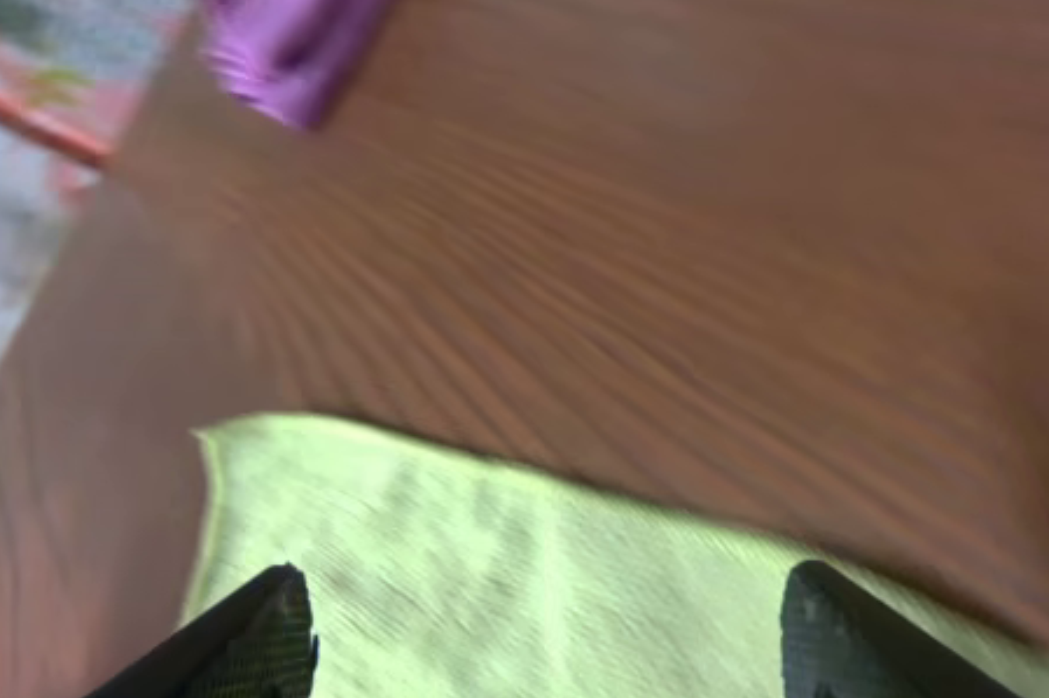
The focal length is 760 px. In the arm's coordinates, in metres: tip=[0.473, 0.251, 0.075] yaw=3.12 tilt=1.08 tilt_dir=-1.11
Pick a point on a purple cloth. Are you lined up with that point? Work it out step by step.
Purple cloth: pixel (297, 10)
Going straight down, the gripper lands at: (817, 665)
Gap right in the image ≈ -0.202 m
Gap up in the image ≈ 0.315 m
Image right, in the arm's axes = (cos(yaw), sin(yaw)) = (cos(3.12), sin(3.12)) = (-1.000, 0.022)
Image up, in the arm's axes = (-sin(yaw), cos(yaw)) = (-0.022, -1.000)
Move = gap right × image right + gap up × image up = -0.202 × (-1.000, 0.022) + 0.315 × (-0.022, -1.000) = (0.195, -0.319) m
Goal = tip + move = (0.473, 0.251) + (0.195, -0.319) = (0.668, -0.068) m
Length of the move = √(0.195² + (-0.319)²) = 0.374 m
Lined up (within 0.02 m)? 0.374 ≥ 0.02, so no
